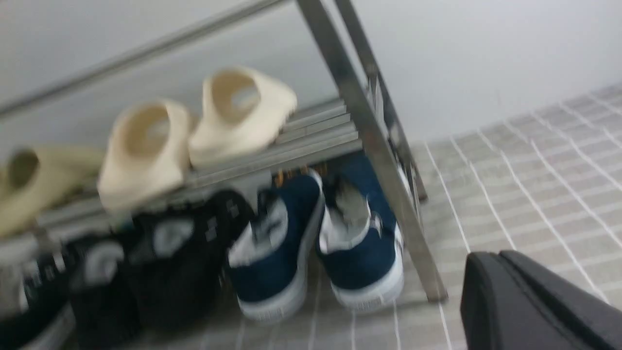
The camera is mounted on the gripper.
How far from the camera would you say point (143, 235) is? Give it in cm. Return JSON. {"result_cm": 59.4}
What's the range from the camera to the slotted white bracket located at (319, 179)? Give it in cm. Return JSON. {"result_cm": null}
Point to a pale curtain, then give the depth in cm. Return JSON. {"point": null, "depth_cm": null}
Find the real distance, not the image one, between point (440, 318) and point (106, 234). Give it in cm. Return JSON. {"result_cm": 45.1}
